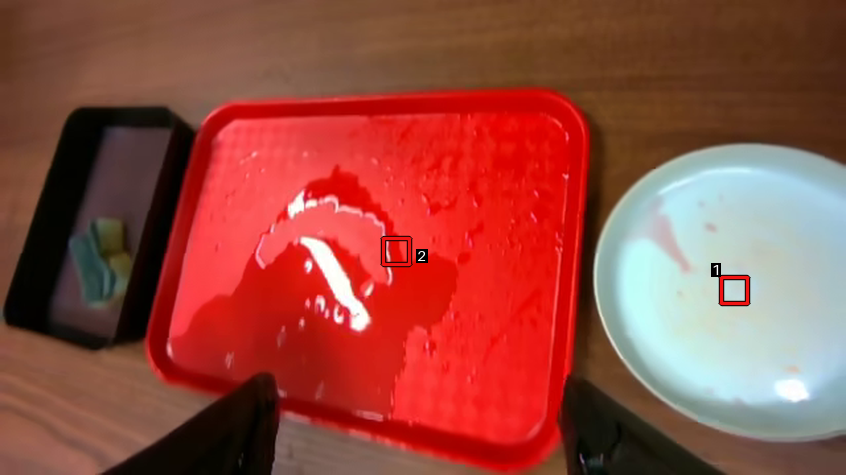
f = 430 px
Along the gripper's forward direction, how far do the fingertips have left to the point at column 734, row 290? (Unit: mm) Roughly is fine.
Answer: about 175 mm
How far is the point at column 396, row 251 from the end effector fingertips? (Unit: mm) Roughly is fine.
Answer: about 286 mm
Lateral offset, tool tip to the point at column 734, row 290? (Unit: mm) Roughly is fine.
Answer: 211 mm right
